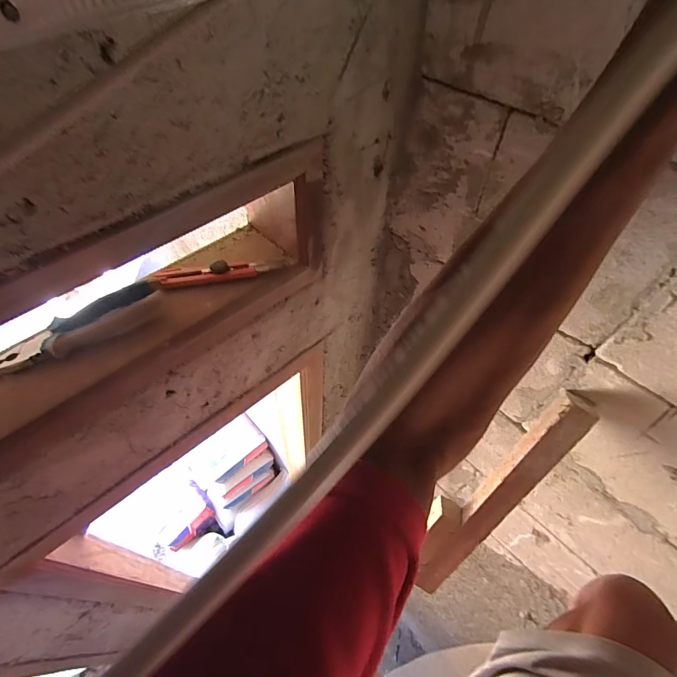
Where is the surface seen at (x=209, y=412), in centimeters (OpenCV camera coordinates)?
(-20.2, 11.7, 55.9)

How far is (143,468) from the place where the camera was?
1.747ft

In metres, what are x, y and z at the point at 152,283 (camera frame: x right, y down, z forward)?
(-0.230, -0.064, 0.455)

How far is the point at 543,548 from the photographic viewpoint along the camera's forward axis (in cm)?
78.5

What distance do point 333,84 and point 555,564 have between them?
3.078 ft

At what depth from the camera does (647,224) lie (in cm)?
37.4

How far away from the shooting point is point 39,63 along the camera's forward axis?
225 millimetres

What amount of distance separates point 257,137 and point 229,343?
0.248m

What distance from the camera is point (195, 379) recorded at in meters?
0.495

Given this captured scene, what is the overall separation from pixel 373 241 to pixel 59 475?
1.777ft

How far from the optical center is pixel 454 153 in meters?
0.472

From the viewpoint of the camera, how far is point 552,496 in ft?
2.188

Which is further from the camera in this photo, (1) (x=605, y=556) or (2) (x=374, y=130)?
(1) (x=605, y=556)

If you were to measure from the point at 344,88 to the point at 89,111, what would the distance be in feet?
0.812

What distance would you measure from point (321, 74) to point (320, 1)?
49 millimetres

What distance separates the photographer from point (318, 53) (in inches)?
14.26

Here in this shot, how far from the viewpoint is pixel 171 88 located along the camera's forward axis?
0.283m

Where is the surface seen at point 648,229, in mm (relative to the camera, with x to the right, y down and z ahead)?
(270, -92, 375)

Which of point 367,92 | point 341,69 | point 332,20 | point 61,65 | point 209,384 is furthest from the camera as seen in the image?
point 209,384

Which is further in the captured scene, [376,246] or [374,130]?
[376,246]

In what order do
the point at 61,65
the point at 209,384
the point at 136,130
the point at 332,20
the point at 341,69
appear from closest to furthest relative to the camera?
the point at 61,65 < the point at 136,130 < the point at 332,20 < the point at 341,69 < the point at 209,384

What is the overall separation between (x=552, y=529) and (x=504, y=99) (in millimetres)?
711
